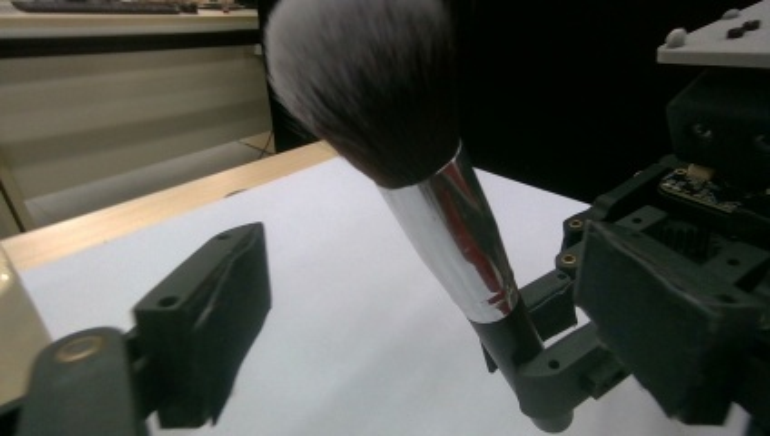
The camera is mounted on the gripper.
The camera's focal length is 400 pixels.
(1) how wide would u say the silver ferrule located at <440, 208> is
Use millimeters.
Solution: Best guess: 19mm.
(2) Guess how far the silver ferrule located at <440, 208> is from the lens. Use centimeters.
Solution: The silver ferrule located at <440, 208> sits about 8.7cm away.
